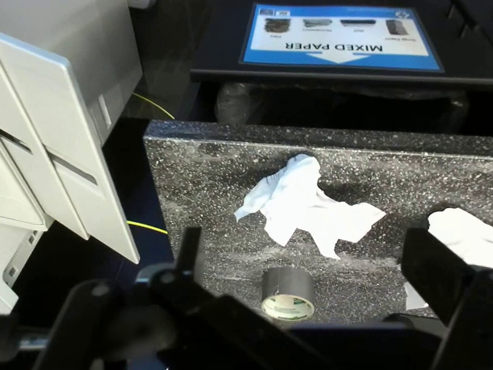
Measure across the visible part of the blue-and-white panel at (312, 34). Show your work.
True size ≈ 28.9 cm
Edge pixels: (247, 32), (428, 40)
Size in the image = √((428 − 247)² + (40 − 32)²) = 181 px
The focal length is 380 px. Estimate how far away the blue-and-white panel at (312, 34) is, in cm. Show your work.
Distance from the camera = focal length × true size / size in the image = 380 × 28.9 / 181 = 60.7 cm
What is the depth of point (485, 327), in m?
0.09
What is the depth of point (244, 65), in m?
0.56
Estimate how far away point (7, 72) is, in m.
0.36
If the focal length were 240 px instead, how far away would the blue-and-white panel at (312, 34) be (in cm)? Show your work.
Distance from the camera = focal length × true size / size in the image = 240 × 28.9 / 181 = 38.3 cm
